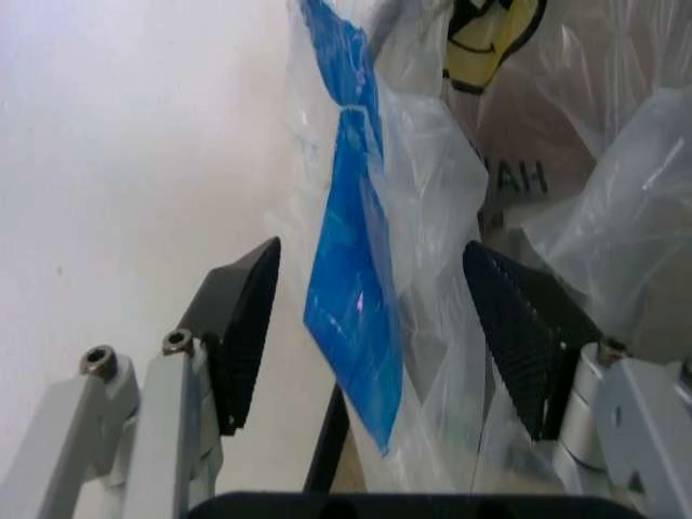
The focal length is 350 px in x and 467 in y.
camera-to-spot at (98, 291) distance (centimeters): 34
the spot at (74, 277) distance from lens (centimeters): 33
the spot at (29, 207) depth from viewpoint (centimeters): 31
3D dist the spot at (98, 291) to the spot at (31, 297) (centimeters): 5
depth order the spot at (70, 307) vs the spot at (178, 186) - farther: spot at (178, 186)
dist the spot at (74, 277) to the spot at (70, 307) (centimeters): 2
